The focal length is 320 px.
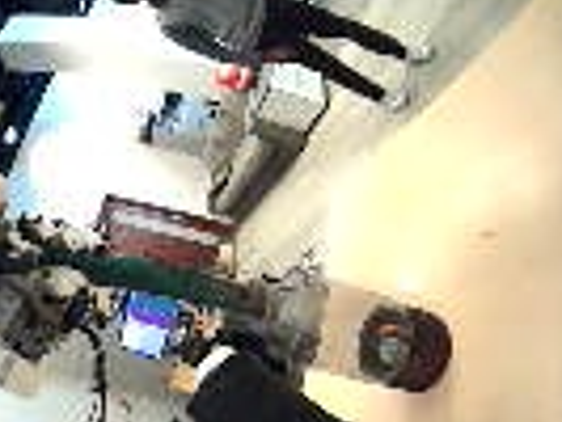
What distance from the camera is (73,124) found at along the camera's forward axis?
3898 mm

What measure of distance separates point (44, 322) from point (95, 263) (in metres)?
0.082

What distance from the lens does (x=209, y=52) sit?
64.40 inches

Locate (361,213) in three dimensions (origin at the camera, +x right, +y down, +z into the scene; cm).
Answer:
(18.2, 0.1, 77.9)

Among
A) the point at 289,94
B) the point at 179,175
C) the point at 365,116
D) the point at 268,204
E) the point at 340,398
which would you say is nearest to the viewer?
the point at 340,398

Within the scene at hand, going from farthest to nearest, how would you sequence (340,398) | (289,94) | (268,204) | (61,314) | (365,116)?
(268,204), (289,94), (365,116), (340,398), (61,314)

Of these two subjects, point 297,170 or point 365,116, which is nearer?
point 365,116

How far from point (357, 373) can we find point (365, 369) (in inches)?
0.46

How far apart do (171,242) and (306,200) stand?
6.777 feet

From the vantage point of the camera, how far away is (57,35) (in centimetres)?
304.0

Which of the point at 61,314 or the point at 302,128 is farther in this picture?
the point at 302,128

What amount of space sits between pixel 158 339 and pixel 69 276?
6.412 feet

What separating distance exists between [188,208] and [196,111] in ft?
4.351

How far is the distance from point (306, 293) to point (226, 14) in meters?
1.546

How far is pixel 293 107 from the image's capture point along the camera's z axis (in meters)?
2.928

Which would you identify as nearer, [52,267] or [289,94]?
[52,267]

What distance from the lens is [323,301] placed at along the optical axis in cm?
37.8

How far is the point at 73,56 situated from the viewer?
3.252 metres

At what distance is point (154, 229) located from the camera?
4.001 m

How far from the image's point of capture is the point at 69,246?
26.7 centimetres

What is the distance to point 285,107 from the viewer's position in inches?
114.95

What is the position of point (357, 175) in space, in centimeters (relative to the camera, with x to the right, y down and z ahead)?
(18.6, -8.8, 83.7)

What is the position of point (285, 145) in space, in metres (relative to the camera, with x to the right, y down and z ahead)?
(0.059, -0.624, 3.280)
